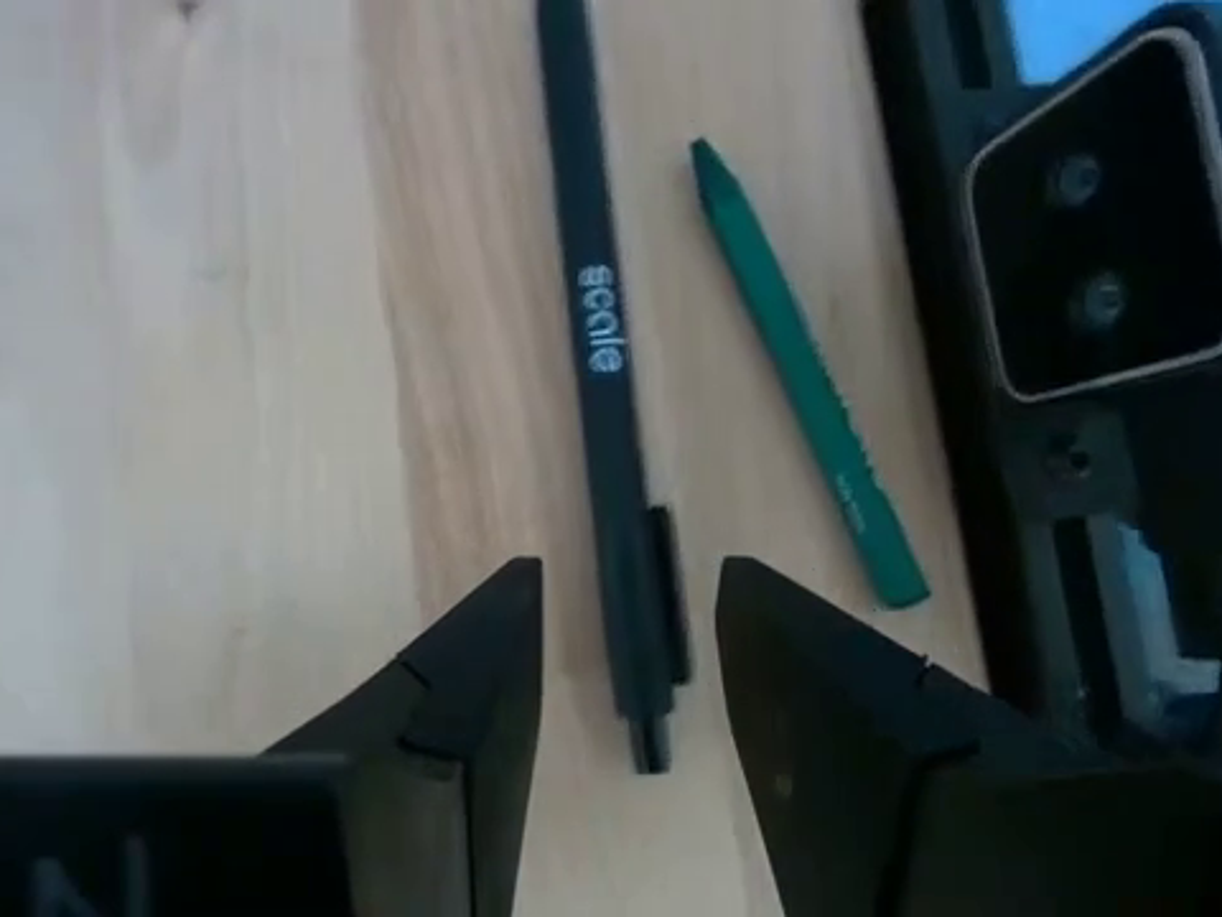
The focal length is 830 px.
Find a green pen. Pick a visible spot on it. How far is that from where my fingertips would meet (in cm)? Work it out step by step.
Where the fingertips would meet: at (631, 611), depth: about 11.0 cm
Green pen: at (747, 253), depth: about 14.7 cm
Forward = object depth - fingertip depth = 14.7 - 11.0 = 3.7 cm
Right of the fingertips: about 2.4 cm
Down from the fingertips: about -5.7 cm
Distance = sqrt(forward^2 + right^2 + down^2) = sqrt(3.7^2 + 2.4^2 + (-5.7)^2) = 7.2 cm
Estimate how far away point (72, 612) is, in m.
0.134
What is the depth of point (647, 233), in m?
0.151
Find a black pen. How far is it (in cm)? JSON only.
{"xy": [645, 635], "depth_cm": 13.5}
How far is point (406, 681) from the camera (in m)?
0.071
